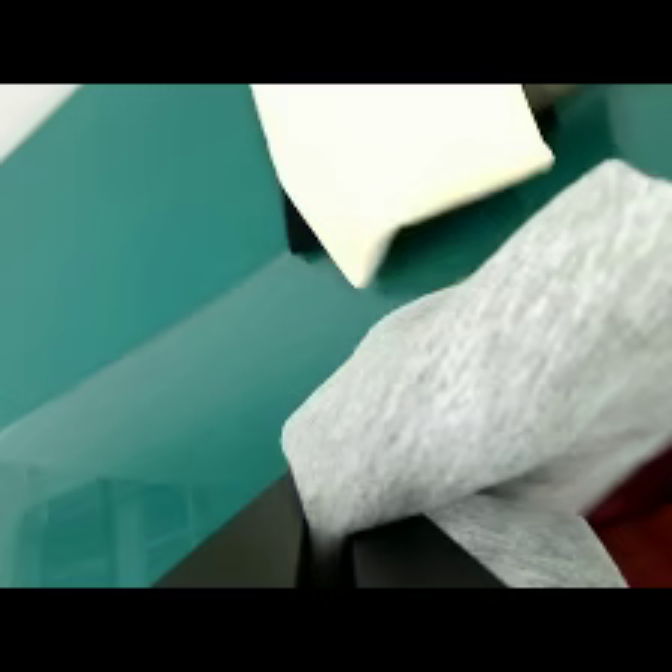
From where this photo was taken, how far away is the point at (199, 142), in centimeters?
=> Depth: 56.4 cm.
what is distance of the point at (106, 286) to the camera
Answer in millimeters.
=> It's roughly 598 mm from the lens.
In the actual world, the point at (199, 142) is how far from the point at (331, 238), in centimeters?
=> About 19.7 cm, straight-line.
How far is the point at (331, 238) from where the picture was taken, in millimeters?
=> The point at (331, 238) sits about 432 mm away.
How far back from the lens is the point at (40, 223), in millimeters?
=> 668 mm, roughly.
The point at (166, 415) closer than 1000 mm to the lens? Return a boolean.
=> true
